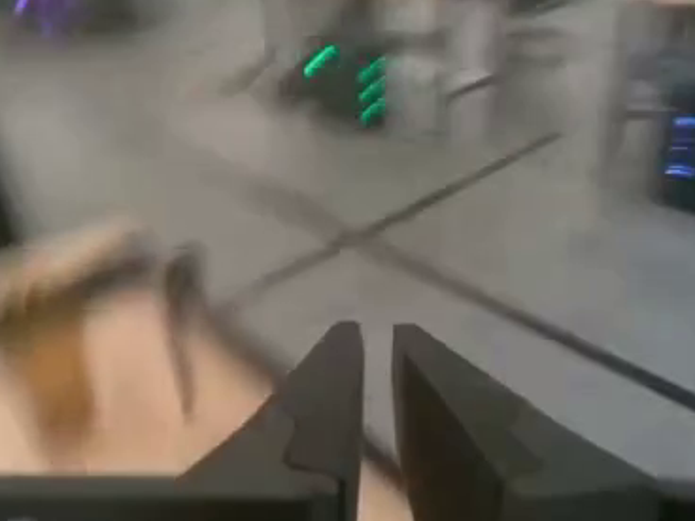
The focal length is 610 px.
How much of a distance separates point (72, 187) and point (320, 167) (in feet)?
4.418

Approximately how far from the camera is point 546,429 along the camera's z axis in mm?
67

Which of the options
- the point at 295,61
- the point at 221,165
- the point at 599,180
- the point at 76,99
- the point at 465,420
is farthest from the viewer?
the point at 76,99

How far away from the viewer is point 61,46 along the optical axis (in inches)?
185.65

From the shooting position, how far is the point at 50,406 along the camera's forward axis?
23.41 inches

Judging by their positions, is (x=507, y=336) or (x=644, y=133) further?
(x=644, y=133)

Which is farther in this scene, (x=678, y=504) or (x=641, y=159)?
(x=641, y=159)

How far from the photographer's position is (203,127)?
13.235 ft

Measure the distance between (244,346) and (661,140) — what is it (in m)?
2.494

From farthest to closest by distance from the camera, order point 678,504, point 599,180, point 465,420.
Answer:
point 599,180 → point 465,420 → point 678,504

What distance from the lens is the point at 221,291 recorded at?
2373mm

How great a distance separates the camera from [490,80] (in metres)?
3.847

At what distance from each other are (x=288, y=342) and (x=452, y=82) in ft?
7.356

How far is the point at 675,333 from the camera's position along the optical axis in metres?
2.038

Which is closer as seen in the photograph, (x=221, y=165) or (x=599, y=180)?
(x=599, y=180)

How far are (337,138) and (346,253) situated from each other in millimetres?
1396

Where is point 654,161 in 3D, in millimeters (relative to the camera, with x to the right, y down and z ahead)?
(1373, -445, 2789)

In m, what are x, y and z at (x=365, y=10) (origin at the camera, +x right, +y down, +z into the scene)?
(0.106, -1.532, 3.749)

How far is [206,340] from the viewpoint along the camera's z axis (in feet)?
2.523

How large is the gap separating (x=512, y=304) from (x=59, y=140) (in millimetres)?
3135

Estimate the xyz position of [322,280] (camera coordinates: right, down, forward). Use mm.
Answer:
(-103, 78, 2416)

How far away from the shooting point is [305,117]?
4107 millimetres

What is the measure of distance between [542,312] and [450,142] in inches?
66.22
